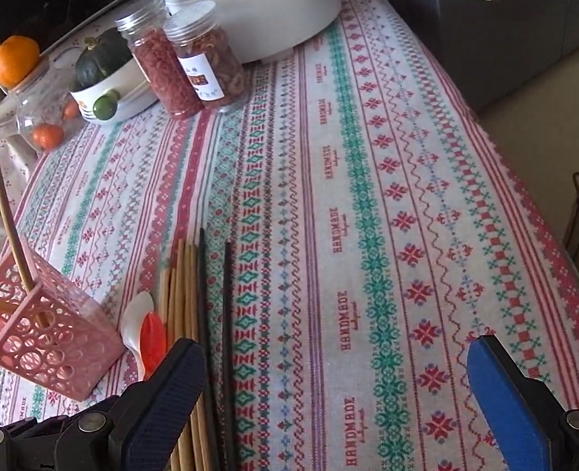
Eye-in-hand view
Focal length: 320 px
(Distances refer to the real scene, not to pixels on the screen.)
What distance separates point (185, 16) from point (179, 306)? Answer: 28.4 cm.
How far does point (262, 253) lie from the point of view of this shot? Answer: 29.4 cm.
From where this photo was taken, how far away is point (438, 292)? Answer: 22.7 cm.
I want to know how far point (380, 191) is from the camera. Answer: 29.0 cm.
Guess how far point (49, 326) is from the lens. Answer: 22.3 cm.
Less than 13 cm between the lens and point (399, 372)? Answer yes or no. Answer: No.
